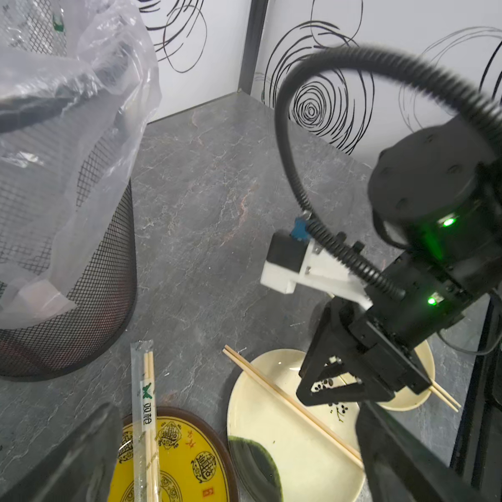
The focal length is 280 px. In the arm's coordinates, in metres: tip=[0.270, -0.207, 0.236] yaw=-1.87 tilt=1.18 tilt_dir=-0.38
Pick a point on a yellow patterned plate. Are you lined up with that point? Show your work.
Yellow patterned plate: at (199, 478)
Where the gripper would land if lowered straight down: (195, 474)
Offset right in the picture ≈ 0.004 m
Offset up in the picture ≈ -0.002 m
Picture right, in the arm's axes = (cos(yaw), sin(yaw)) = (cos(-1.87), sin(-1.87)) = (-0.295, -0.956)
Picture up, in the arm's axes = (-sin(yaw), cos(yaw)) = (0.956, -0.295)
Move = offset right × picture right + offset up × picture up = 0.004 × (-0.295, -0.956) + (-0.002) × (0.956, -0.295) = (-0.003, -0.003) m
Target = tip + move = (0.270, -0.207) + (-0.003, -0.003) = (0.267, -0.210) m
Distance to move = √((-0.003)² + (-0.003)²) = 0.004 m
Lined up (within 0.02 m)? 0.004 < 0.02, so yes
